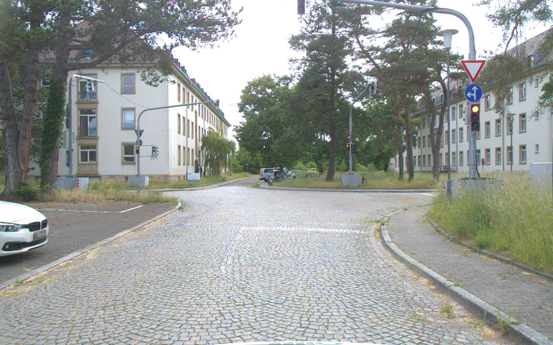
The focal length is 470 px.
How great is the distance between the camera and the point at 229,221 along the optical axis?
14306 millimetres

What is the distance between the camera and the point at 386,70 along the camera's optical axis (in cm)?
3805

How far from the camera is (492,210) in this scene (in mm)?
9698

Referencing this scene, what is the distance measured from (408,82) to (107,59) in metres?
23.1

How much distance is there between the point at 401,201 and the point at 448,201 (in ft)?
34.7

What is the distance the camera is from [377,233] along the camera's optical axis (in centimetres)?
1184

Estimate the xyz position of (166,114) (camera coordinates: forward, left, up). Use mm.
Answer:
(48402, 11975, 5484)

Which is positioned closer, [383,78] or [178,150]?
[383,78]

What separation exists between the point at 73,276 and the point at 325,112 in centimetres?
3646

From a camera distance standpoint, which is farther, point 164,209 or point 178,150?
point 178,150

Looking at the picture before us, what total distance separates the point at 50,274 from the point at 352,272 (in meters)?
4.89

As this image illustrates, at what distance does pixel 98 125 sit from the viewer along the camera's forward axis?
48260 mm

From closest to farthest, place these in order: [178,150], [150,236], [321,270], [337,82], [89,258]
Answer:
[321,270] < [89,258] < [150,236] < [337,82] < [178,150]

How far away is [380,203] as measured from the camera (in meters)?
21.6

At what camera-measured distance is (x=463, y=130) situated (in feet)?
234

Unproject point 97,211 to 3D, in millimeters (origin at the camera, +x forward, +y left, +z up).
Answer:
(17270, 6807, -1481)

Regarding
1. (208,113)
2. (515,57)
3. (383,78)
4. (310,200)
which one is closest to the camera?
(515,57)

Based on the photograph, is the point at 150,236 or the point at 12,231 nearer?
the point at 12,231

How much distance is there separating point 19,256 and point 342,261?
5.52 metres

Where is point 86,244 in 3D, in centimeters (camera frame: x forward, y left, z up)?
(1028, 430, -158)

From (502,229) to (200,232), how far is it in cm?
687

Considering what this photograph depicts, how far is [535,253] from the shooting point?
269 inches

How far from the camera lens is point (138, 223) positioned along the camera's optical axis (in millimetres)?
14190
